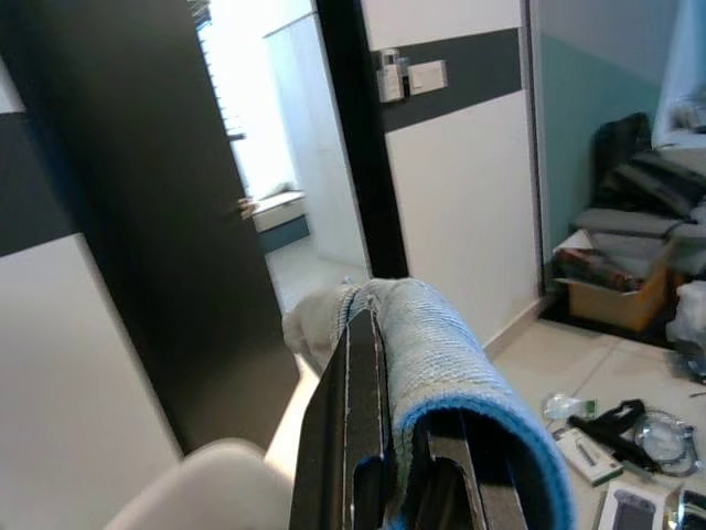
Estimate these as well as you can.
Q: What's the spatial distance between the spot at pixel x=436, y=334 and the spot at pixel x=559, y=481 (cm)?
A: 3.1 cm
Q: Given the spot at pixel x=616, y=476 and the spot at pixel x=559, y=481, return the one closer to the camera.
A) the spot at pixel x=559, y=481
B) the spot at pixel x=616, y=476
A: A)
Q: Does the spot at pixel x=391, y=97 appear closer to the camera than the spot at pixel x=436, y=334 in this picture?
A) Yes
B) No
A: B)
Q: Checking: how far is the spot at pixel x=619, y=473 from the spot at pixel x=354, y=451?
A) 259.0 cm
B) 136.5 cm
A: B)
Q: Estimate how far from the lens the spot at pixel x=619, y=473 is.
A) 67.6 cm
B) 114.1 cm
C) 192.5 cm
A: B)
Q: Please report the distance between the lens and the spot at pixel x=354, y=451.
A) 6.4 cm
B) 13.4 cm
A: A)
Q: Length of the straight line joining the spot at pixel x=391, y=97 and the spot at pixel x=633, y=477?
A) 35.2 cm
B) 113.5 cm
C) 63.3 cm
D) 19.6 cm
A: B)
